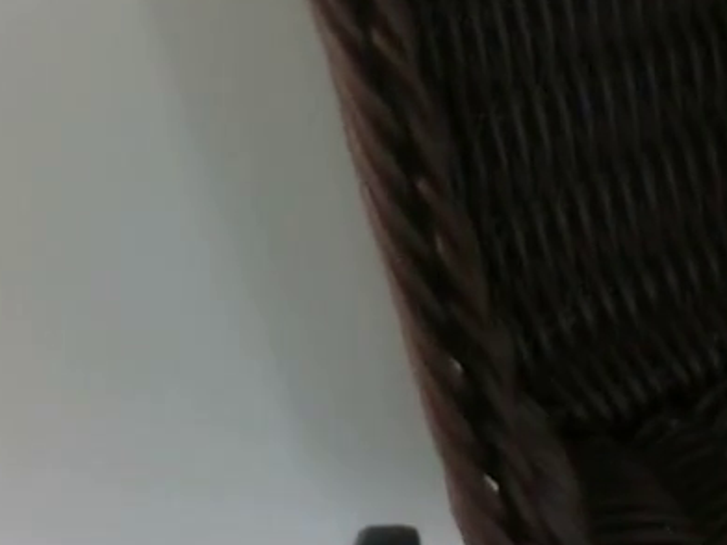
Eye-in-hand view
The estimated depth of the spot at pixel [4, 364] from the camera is 24 centimeters.
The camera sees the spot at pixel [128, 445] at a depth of 24 centimeters.
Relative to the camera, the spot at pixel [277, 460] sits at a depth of 25 centimeters.
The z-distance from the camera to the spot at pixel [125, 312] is 24 centimeters.
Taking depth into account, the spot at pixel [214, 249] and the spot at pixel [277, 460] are 5 centimeters apart.
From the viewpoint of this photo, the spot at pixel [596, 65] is 26 centimeters away.
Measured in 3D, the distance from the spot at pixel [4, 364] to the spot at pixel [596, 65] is 14 centimeters.
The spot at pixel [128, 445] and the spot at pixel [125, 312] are 3 centimeters apart.
